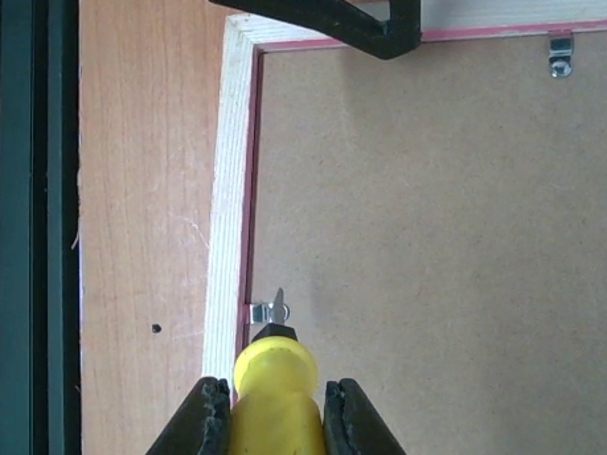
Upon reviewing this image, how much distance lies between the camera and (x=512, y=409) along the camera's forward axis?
0.191 metres

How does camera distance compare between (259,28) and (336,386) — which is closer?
(336,386)

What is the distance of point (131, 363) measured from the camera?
228mm

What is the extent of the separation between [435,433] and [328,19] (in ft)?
0.498

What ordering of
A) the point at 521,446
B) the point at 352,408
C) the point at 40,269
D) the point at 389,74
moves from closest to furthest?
the point at 352,408 < the point at 521,446 < the point at 389,74 < the point at 40,269

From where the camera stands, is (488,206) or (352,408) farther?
(488,206)

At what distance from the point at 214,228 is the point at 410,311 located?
0.285ft

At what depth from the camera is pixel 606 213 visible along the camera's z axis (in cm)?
19.3

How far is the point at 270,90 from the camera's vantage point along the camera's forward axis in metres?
0.225

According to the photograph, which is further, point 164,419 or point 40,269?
point 40,269

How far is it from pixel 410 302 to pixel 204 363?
8.8 centimetres

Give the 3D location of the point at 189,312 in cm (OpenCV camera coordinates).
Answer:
(-5.0, 3.8, 22.6)

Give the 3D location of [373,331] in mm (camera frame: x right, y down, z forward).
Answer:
(27, 40, 203)

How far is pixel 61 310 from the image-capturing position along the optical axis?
0.236 m

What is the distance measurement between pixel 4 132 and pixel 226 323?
15.7 centimetres

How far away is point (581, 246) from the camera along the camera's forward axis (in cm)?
19.3

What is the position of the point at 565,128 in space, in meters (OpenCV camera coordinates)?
(0.097, -0.037, 0.199)

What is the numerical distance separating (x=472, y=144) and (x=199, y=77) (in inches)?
4.96

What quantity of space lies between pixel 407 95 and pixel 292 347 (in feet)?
0.443

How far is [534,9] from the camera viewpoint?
0.202m

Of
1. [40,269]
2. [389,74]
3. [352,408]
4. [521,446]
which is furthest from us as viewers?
[40,269]

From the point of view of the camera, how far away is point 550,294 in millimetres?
193

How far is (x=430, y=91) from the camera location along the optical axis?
211 millimetres
